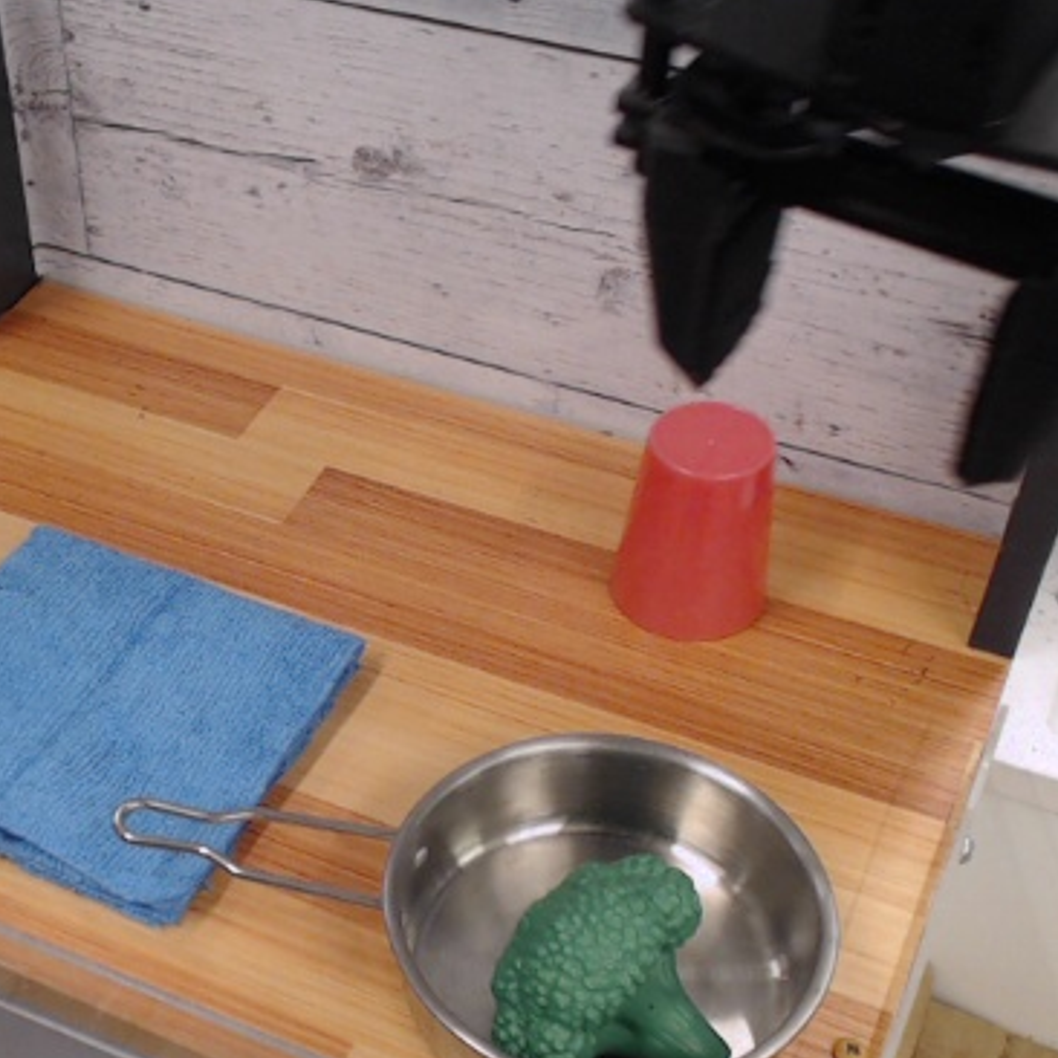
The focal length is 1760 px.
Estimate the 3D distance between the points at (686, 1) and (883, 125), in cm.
4.2
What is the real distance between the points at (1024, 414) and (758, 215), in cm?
6.0
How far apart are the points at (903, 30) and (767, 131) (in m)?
0.040
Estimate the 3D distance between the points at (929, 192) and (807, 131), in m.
0.024
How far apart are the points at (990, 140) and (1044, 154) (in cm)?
0.8
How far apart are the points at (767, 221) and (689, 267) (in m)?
0.025
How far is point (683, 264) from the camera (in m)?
0.303
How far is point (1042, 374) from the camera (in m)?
0.276
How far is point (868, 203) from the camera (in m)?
0.283
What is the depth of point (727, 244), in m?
0.303
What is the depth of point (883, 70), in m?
0.257
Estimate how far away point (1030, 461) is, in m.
0.291
